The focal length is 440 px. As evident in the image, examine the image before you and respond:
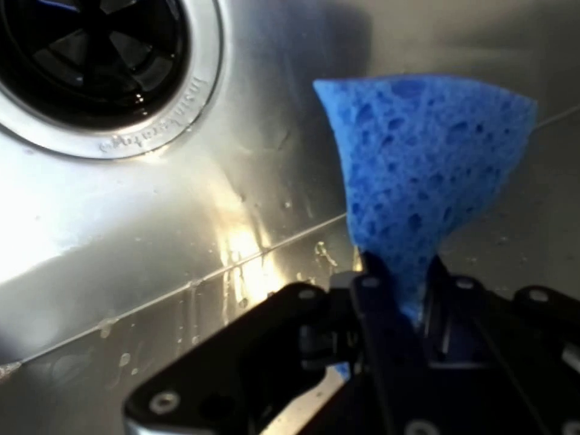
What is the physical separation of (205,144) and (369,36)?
0.10m

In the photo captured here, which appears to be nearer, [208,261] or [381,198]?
[381,198]

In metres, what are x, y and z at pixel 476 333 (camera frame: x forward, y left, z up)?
(0.098, -0.042, -0.026)

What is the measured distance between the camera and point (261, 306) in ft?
0.38

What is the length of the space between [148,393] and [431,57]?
0.20 m

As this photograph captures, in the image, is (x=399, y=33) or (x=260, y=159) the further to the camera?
(x=260, y=159)

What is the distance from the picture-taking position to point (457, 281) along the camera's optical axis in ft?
0.41

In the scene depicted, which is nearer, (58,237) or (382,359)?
(382,359)

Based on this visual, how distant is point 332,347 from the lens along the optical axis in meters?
0.12

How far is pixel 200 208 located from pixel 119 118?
5.9cm

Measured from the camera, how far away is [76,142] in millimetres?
215

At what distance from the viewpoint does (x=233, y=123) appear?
22.1cm

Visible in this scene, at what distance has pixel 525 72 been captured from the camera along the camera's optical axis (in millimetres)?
229

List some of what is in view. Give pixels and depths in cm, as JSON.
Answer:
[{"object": "blue sponge", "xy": [434, 151], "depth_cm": 14.1}]

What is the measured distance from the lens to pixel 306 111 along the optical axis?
0.731 feet

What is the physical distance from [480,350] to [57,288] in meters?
0.23

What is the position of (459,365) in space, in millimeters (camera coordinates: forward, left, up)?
(96, -38, -33)

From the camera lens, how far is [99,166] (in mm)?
222
